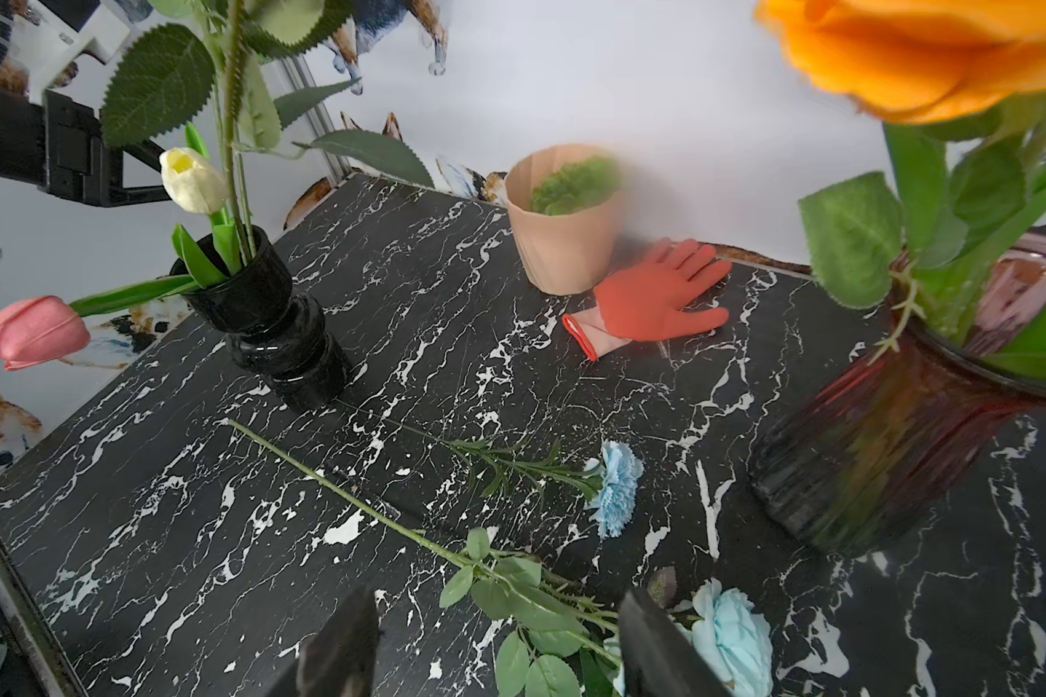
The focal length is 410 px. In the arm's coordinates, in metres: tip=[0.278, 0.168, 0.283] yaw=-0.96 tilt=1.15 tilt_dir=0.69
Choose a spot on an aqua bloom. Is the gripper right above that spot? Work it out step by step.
Aqua bloom: pixel (612, 508)
Spot straight below the gripper: (561, 688)
Offset right in the image ≈ 0.049 m
Offset up in the image ≈ 0.107 m
Image right, in the arm's axes = (cos(yaw), sin(yaw)) = (cos(-0.96), sin(-0.96)) = (0.574, -0.819)
Image up, in the arm's axes = (-sin(yaw), cos(yaw)) = (0.819, 0.574)
Move = offset right · image right + offset up · image up = 0.049 · (0.574, -0.819) + 0.107 · (0.819, 0.574) = (0.116, 0.021) m
Target = tip + move = (0.278, 0.168) + (0.116, 0.021) = (0.394, 0.189) m
Length of the move = √(0.116² + 0.021²) = 0.118 m
Lined up (within 0.02 m)? 0.118 ≥ 0.02, so no
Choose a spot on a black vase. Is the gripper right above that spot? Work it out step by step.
Black vase: pixel (272, 324)
Spot straight below the gripper: (561, 688)
Offset right in the image ≈ -0.254 m
Offset up in the image ≈ 0.265 m
Image right, in the arm's axes = (cos(yaw), sin(yaw)) = (cos(-0.96), sin(-0.96)) = (0.574, -0.819)
Image up, in the arm's axes = (-sin(yaw), cos(yaw)) = (0.819, 0.574)
Move = offset right · image right + offset up · image up = -0.254 · (0.574, -0.819) + 0.265 · (0.819, 0.574) = (0.071, 0.360) m
Target = tip + move = (0.278, 0.168) + (0.071, 0.360) = (0.349, 0.528) m
Length of the move = √(0.071² + 0.360²) = 0.367 m
Lined up (within 0.02 m)? 0.367 ≥ 0.02, so no
